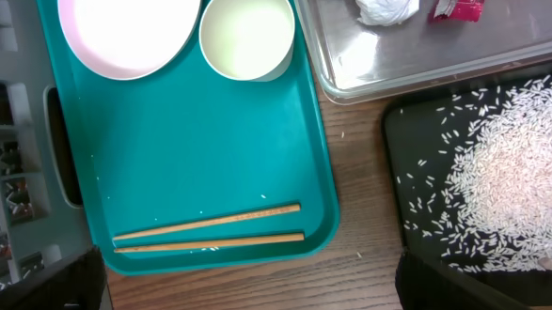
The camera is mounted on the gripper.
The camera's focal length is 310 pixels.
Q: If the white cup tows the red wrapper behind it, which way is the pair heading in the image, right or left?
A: Left
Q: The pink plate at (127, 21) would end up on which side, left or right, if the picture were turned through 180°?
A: Right
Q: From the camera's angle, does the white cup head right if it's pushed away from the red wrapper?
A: No
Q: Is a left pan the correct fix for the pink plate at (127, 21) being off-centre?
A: Yes
